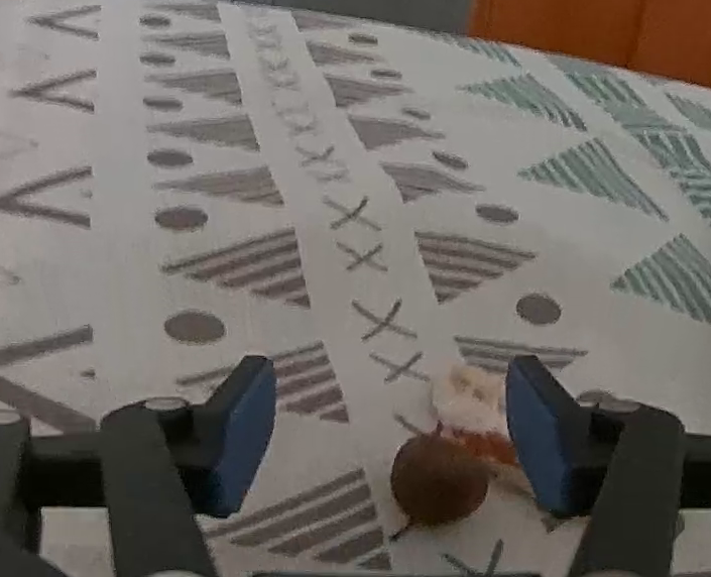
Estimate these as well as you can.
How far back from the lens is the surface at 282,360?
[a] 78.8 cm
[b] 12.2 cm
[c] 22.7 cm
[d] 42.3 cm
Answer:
c
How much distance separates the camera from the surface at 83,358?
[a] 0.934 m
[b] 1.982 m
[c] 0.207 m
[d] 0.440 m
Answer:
c
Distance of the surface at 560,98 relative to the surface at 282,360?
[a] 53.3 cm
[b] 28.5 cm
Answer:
b
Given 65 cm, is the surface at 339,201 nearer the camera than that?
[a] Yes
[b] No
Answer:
a
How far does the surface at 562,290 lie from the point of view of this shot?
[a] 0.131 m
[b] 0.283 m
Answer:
b
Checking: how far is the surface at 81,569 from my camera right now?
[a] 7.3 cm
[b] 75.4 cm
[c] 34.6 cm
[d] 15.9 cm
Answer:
d
